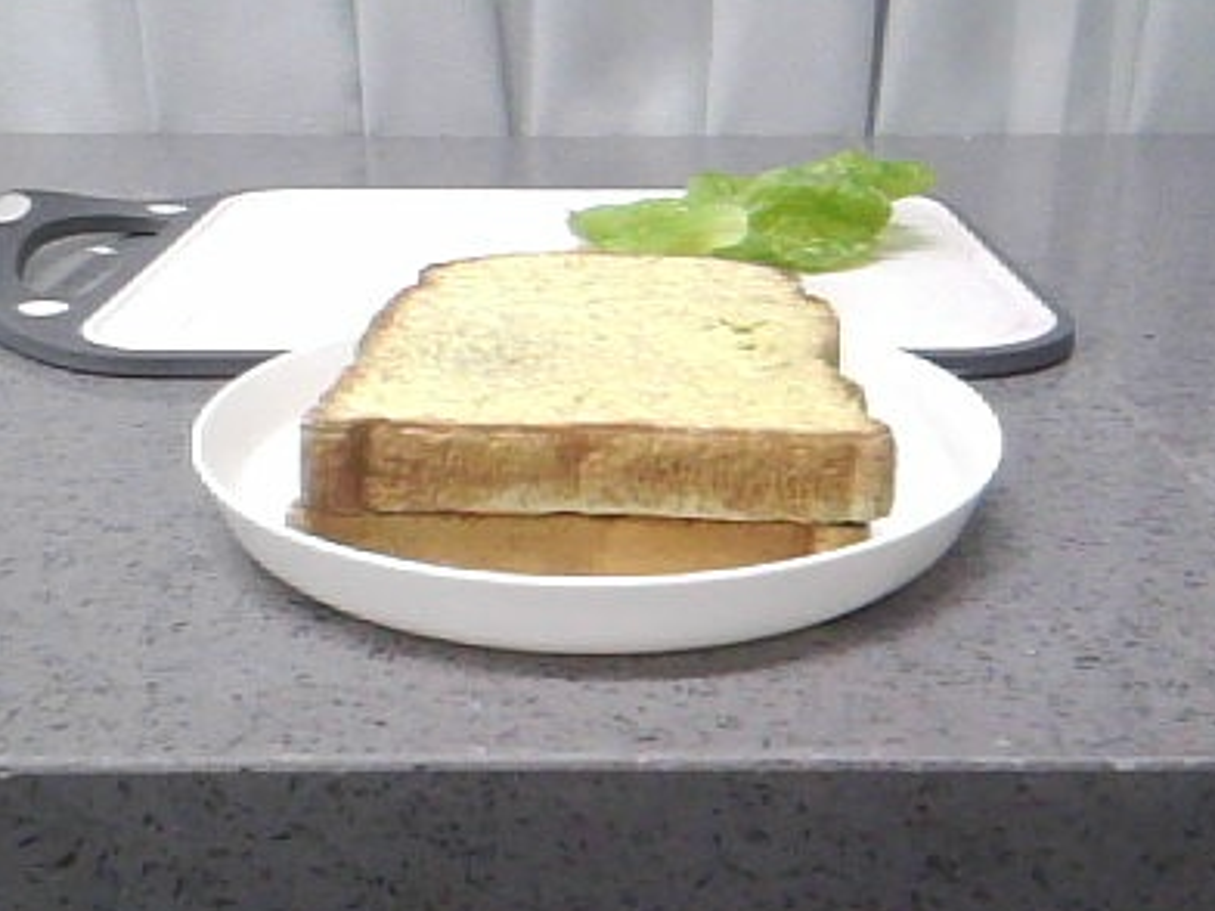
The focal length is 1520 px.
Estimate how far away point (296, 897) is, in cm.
26.9
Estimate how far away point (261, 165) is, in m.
0.849
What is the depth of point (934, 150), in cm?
84.6
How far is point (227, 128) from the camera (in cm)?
84.5
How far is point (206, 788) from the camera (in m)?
0.260
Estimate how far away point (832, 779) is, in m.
0.260
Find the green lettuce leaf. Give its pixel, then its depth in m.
(804, 215), 0.545 m
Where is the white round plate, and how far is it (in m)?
(258, 429), 0.378 m
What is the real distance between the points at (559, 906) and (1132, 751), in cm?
10.3
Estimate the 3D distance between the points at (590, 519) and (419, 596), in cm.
4.0
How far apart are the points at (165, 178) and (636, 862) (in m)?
0.689
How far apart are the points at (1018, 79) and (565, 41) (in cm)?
25.3
